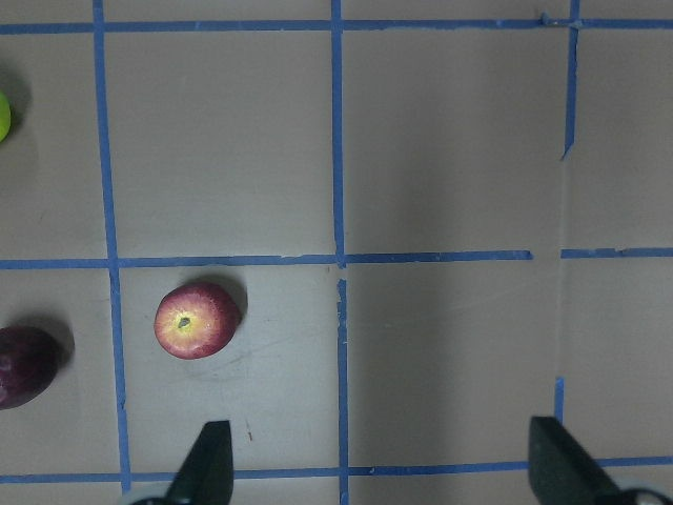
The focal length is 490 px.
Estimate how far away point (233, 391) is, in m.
0.529
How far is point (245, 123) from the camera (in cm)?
49.9
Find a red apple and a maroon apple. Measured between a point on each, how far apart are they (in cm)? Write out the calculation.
Red apple: pixel (197, 319), depth ≈ 45.8 cm
Maroon apple: pixel (23, 364), depth ≈ 46.0 cm
Offset across the image ≈ 17.1 cm
Depth offset = 46.0 − 45.8 = 0.2 cm
Total distance = √(offset across the image² + depth offset²) = √(17.1² + 0.2²) = 17.1 cm
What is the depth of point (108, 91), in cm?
49.2
